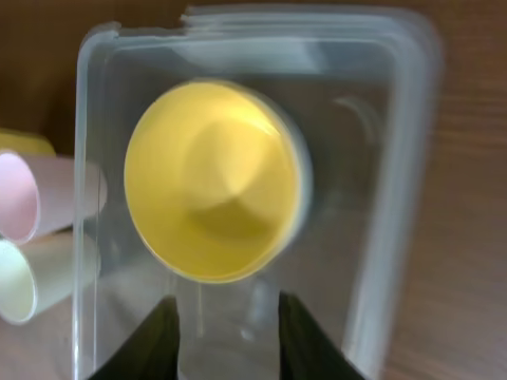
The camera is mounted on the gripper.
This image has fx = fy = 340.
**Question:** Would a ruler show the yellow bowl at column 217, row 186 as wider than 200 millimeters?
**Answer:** no

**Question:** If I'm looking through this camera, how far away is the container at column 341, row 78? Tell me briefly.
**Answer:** Maybe 227 millimeters.

